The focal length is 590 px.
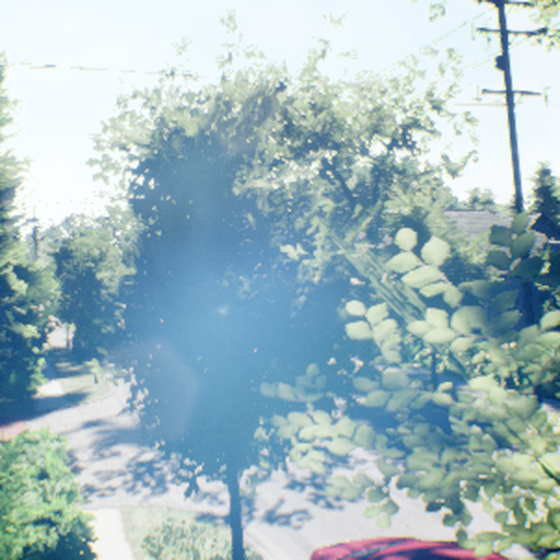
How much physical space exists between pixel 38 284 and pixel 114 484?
420 inches

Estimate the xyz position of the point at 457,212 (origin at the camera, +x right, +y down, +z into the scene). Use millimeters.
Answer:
(11815, -4820, 42361)

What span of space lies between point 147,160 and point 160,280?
1.55 metres

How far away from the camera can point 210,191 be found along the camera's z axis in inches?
299

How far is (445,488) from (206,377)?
232 inches

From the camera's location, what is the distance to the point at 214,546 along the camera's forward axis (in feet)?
34.0

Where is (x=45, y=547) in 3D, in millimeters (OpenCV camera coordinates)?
(-2593, 2913, 6453)

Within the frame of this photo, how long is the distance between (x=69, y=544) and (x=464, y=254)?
16920 mm

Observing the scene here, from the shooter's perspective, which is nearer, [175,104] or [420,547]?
[420,547]

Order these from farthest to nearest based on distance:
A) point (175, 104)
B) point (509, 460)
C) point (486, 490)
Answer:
1. point (175, 104)
2. point (486, 490)
3. point (509, 460)

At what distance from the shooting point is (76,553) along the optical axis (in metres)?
6.54

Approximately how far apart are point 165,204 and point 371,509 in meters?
5.97

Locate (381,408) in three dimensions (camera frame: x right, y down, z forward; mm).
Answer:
(3094, 4052, 20088)

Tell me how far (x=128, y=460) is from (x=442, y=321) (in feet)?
49.2

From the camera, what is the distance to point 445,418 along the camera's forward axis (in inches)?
739

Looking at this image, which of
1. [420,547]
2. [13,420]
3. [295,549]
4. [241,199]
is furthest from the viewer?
[13,420]

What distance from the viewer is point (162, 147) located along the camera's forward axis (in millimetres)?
7372

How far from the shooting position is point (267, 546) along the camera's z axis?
10.7 metres

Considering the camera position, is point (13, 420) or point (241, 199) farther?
point (13, 420)

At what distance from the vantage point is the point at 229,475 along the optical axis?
8096 millimetres

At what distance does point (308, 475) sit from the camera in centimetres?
1398

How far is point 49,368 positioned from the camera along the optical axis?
30585mm

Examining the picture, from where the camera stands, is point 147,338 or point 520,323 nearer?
point 147,338
